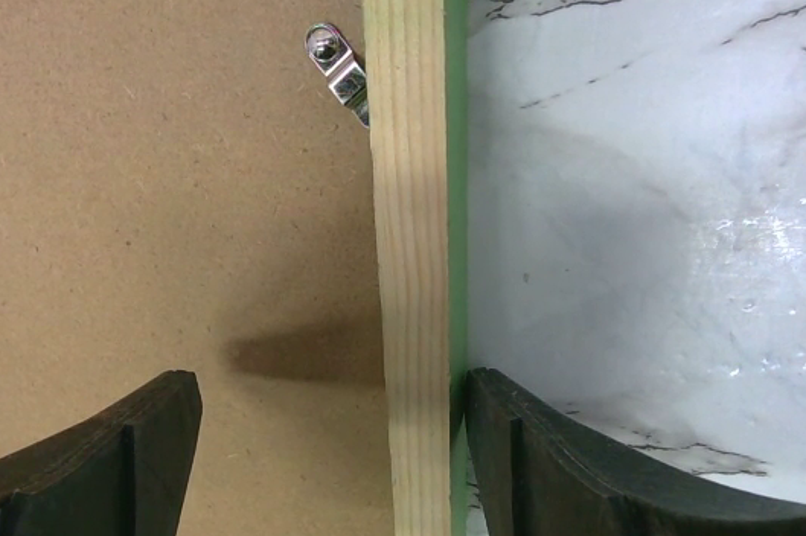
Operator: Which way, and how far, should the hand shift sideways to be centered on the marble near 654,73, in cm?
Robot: Right: 6.2 cm
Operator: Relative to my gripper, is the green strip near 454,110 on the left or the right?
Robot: Right
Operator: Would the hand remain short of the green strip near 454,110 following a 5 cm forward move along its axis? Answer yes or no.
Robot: No
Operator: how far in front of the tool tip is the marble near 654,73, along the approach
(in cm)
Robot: 2.3 cm
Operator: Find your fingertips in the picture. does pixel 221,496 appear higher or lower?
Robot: Lower
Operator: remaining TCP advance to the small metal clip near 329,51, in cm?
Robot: 4.3 cm
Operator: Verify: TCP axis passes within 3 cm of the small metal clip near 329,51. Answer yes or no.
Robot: No
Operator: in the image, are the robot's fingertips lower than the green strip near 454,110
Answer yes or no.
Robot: Yes
